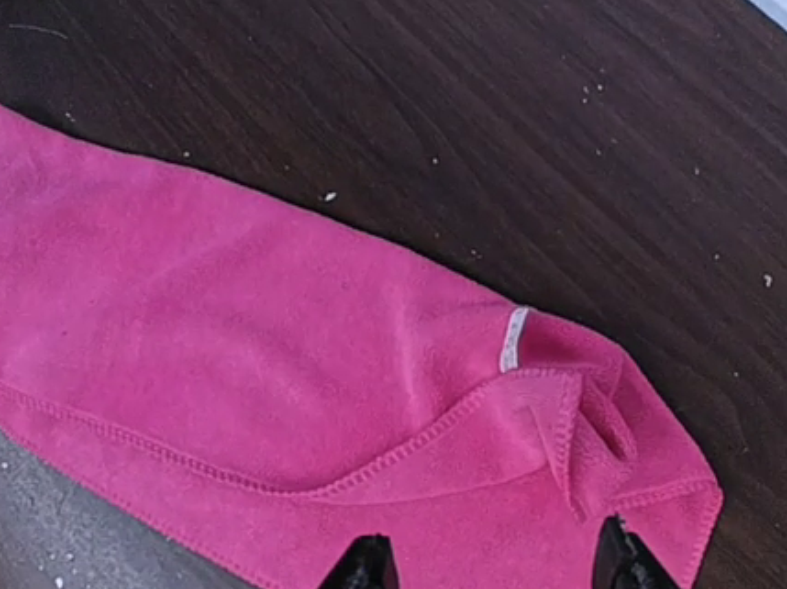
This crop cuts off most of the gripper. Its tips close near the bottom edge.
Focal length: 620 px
hand lateral shift for the pink towel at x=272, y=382 = Left 9.6 cm
jaw tips to the pink towel forward along the approach axis = 14.5 cm
